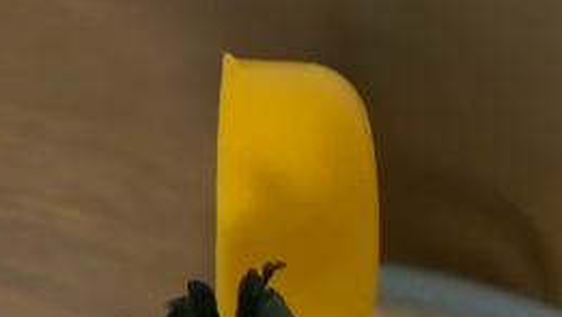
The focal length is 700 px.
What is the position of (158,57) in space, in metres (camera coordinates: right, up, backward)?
(-0.058, 0.048, -0.323)

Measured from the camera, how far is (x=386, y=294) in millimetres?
253

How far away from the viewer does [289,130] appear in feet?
0.429

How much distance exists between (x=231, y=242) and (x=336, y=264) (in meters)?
0.020

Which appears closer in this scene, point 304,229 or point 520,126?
point 304,229

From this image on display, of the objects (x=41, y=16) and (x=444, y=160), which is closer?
(x=41, y=16)

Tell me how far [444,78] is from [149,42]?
5.79 inches

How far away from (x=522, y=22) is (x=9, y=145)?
26.5cm

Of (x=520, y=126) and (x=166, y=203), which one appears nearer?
(x=166, y=203)

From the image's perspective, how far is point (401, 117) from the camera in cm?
34.5

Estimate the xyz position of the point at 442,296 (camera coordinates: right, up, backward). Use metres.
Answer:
(0.055, -0.047, -0.255)

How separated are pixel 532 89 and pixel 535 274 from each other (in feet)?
0.303

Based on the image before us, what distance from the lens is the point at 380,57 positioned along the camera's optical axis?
350mm

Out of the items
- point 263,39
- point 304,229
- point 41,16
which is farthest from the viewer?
point 263,39

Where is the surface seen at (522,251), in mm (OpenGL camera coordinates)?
(111, -42, -342)

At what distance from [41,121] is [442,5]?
20.9 cm

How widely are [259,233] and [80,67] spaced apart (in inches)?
8.49

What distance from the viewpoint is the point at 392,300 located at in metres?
0.255

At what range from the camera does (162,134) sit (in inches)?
12.39

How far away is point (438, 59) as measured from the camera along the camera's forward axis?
1.172 ft

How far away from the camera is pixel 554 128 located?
36.3cm

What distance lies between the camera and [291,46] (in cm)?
34.0

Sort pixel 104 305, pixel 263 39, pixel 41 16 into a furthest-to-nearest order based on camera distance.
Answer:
pixel 263 39 > pixel 41 16 > pixel 104 305
